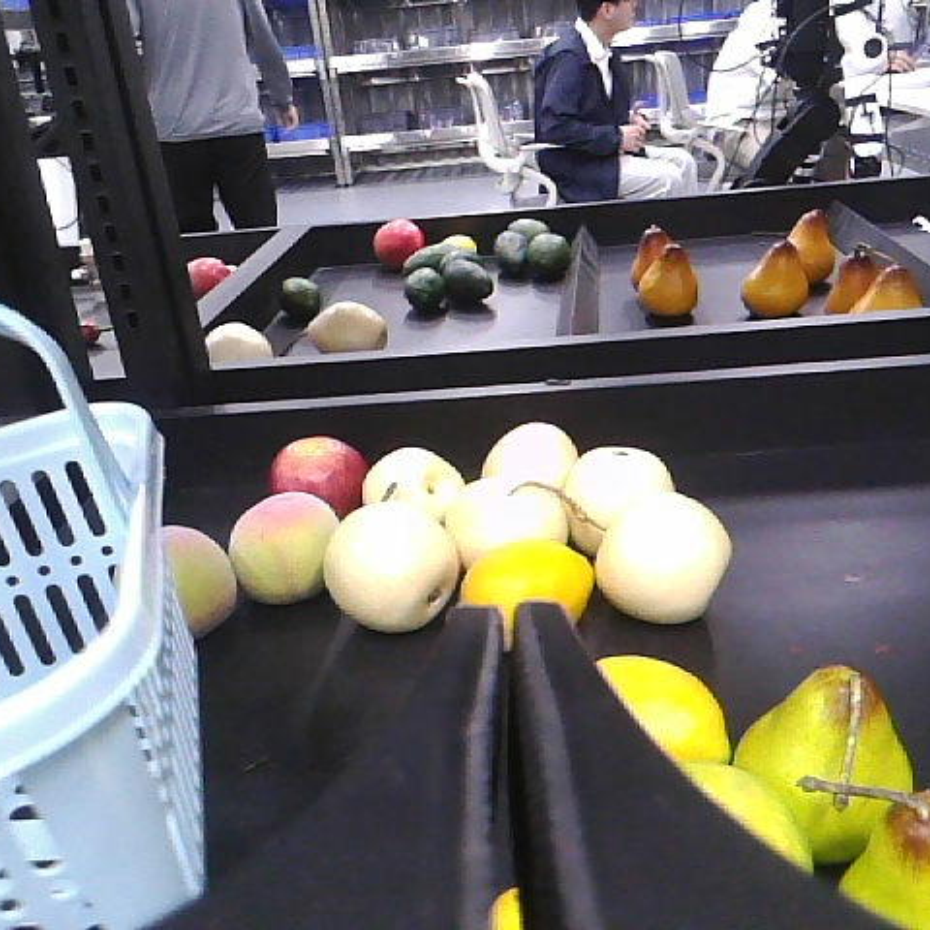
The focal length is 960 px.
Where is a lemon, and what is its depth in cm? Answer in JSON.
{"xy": [679, 712], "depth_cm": 44.9}
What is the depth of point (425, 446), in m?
0.838
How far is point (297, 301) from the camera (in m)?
1.298
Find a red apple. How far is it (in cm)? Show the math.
Pixel: (398, 237)
Opposite edges: (378, 260), (413, 224)
Apparent size = sqrt((413 - 378)**2 + (260 - 224)**2) = 50 px
Real size ~ 7.9 cm
Distance from the camera = focal length * real size / apparent size = 960 * 7.9 / 50 = 151.7 cm
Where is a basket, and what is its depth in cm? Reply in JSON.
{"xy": [45, 783], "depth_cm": 28.2}
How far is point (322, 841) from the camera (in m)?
0.068
